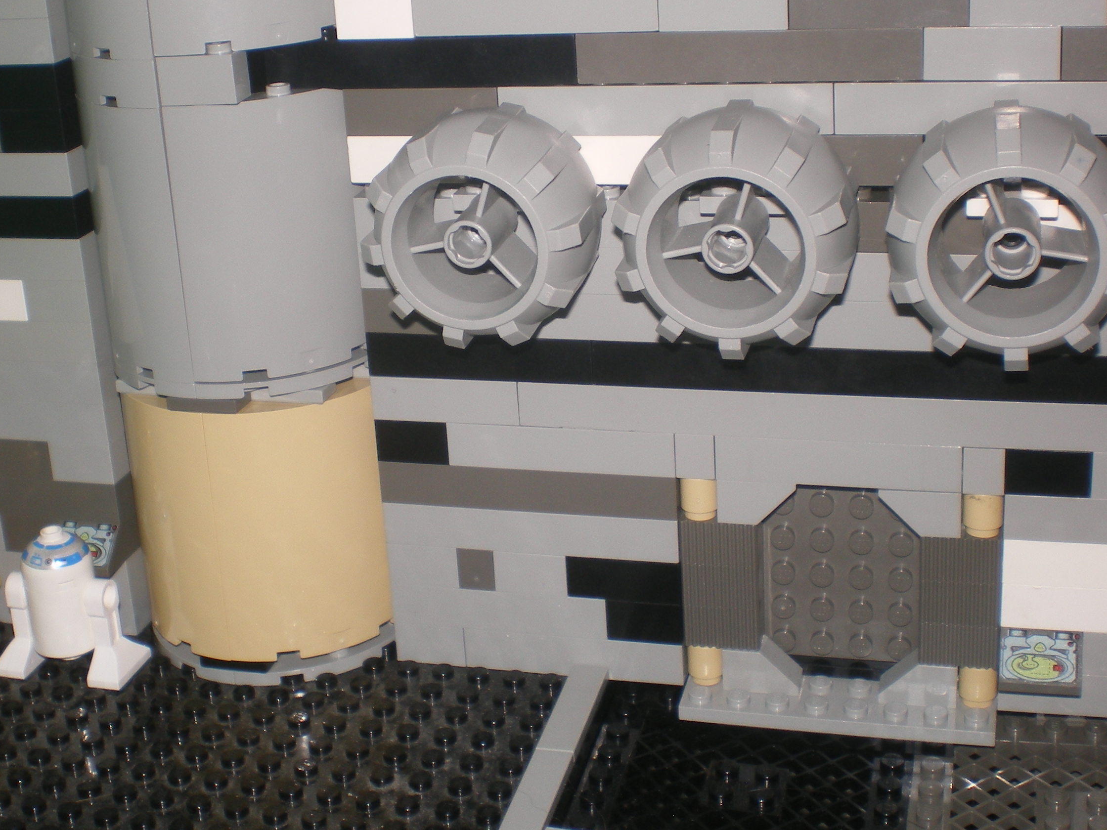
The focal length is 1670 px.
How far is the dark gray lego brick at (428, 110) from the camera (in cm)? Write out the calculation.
Edge pixels: (344, 105), (499, 102)
Physical size ≈ 3.1 cm
Size in pixels = √((499 − 344)² + (105 − 102)²) = 155 px
Distance from the camera = focal length × physical size / size in pixels = 1670 × 3.1 / 155 = 33.4 cm
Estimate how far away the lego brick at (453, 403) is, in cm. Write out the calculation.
Edge pixels: (372, 398), (517, 403)
Physical size ≈ 3.1 cm
Size in pixels = √((517 − 372)² + (403 − 398)²) = 145 px
Distance from the camera = focal length × physical size / size in pixels = 1670 × 3.1 / 145 = 35.7 cm
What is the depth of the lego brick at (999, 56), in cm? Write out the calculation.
Edge pixels: (923, 53), (1060, 53)
Physical size ≈ 2.5 cm
Size in pixels = 1060 − 923 = 137 px
Distance from the camera = focal length × physical size / size in pixels = 1670 × 2.5 / 137 = 30.5 cm
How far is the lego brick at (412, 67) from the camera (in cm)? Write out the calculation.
Edge pixels: (249, 67), (576, 58)
Physical size ≈ 6.5 cm
Size in pixels = √((576 − 249)² + (67 − 58)²) = 327 px
Distance from the camera = focal length × physical size / size in pixels = 1670 × 6.5 / 327 = 33.2 cm
